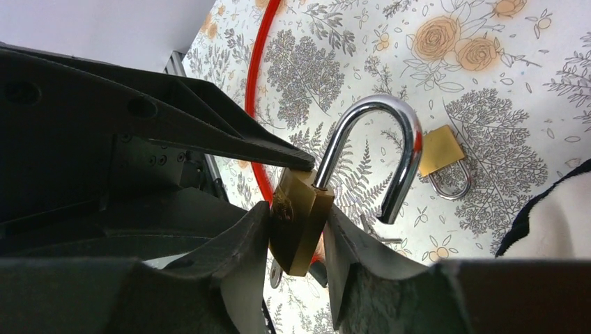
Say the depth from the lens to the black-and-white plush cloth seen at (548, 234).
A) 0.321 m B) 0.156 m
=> B
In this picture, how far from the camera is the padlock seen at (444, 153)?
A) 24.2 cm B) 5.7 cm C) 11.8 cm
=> A
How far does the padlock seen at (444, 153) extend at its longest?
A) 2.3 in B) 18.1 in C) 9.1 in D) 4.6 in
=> A
